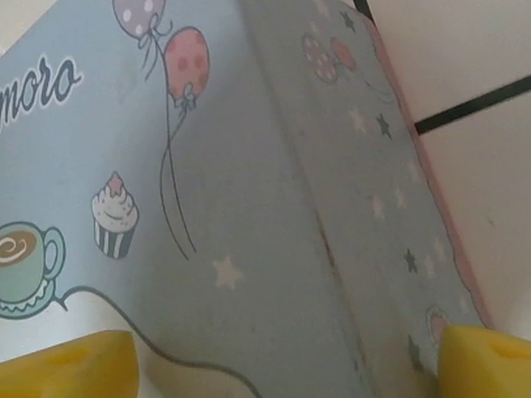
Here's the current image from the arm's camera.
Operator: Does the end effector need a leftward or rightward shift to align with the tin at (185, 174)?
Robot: Left.
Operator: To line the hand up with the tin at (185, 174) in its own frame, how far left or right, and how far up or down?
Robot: 1.8 centimeters left and 3.1 centimeters up.
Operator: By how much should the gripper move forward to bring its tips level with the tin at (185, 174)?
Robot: 1.2 centimeters.
